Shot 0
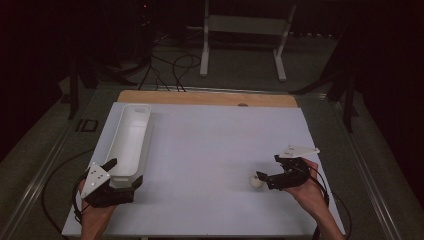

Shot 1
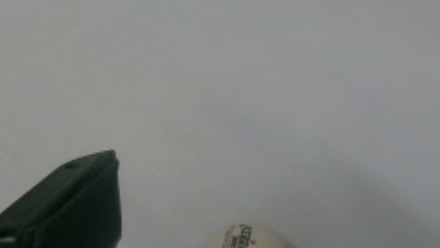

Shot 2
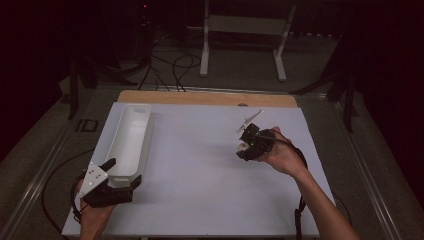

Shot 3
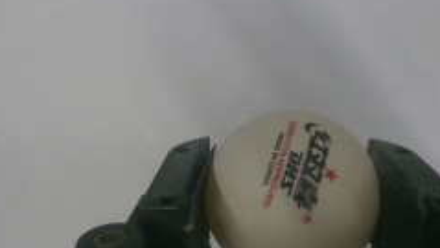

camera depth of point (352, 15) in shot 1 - 27.4 cm
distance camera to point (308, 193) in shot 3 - 7.7 cm
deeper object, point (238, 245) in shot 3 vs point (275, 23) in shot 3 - point (275, 23) in shot 3
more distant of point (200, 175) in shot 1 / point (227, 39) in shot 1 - point (227, 39) in shot 1
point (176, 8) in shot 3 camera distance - 23.3 cm
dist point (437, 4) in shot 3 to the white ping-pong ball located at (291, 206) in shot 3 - 21.7 cm
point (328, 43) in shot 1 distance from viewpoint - 26.2 cm
